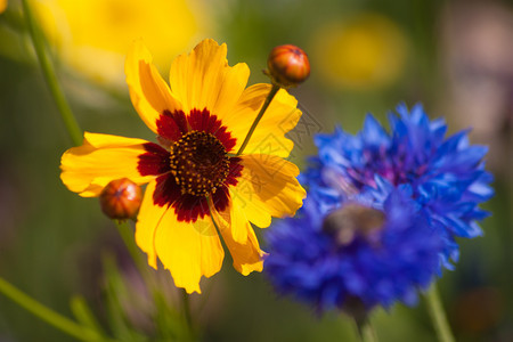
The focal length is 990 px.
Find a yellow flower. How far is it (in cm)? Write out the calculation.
Location: (197, 163)
Edges: (179, 56), (218, 270)
Apparent size = √((218 − 179)² + (270 − 56)²) = 218 px
Actual size ≈ 3.1 cm
Distance = focal length × actual size ÷ apparent size = 990 × 3.1 ÷ 218 = 14.1 cm
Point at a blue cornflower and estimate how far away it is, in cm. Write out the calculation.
Location: (412, 167)
Edges: (316, 144), (491, 194)
Apparent size = √((491 − 316)² + (194 − 144)²) = 182 px
Actual size ≈ 2.7 cm
Distance = focal length × actual size ÷ apparent size = 990 × 2.7 ÷ 182 = 14.7 cm
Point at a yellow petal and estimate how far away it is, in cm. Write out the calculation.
Location: (102, 163)
Edges: (60, 174), (145, 152)
Apparent size = √((145 − 60)² + (174 − 152)²) = 88 px
Actual size ≈ 1.2 cm
Distance = focal length × actual size ÷ apparent size = 990 × 1.2 ÷ 88 = 13.5 cm
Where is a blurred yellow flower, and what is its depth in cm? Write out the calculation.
Location: (360, 51)
Edges: (314, 56), (406, 48)
Apparent size = √((406 − 314)² + (56 − 48)²) = 92 px
Actual size ≈ 3.0 cm
Distance = focal length × actual size ÷ apparent size = 990 × 3.0 ÷ 92 = 32.3 cm
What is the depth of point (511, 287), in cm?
22.6
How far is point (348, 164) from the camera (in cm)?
14.7
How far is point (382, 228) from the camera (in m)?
0.13
